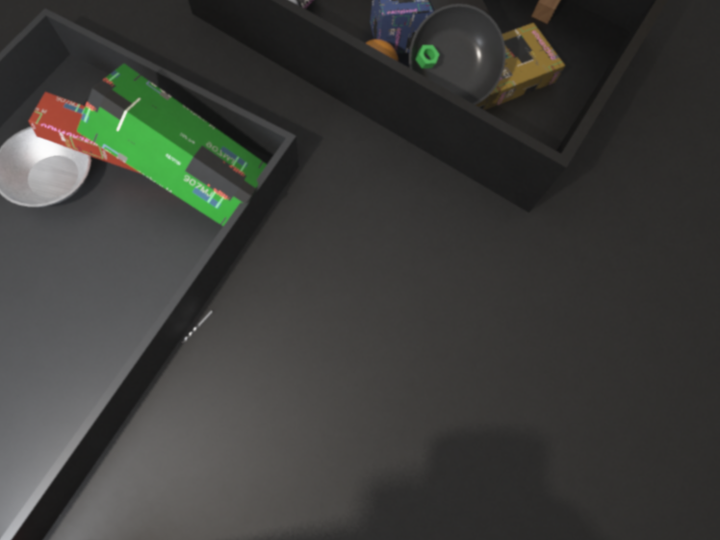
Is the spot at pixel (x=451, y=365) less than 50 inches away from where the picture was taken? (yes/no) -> yes
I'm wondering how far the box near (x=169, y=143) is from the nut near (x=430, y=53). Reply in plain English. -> The distance is about 14.7 inches.
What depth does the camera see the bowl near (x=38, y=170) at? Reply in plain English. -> 27.5 inches.
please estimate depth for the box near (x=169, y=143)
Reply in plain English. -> That's 23.1 inches.
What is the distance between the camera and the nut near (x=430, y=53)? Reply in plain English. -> 28.2 inches, roughly.
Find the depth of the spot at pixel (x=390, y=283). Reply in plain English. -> The spot at pixel (x=390, y=283) sits about 26.9 inches away.
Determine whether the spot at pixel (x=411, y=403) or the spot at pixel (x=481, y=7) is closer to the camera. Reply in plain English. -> It's the spot at pixel (x=411, y=403).
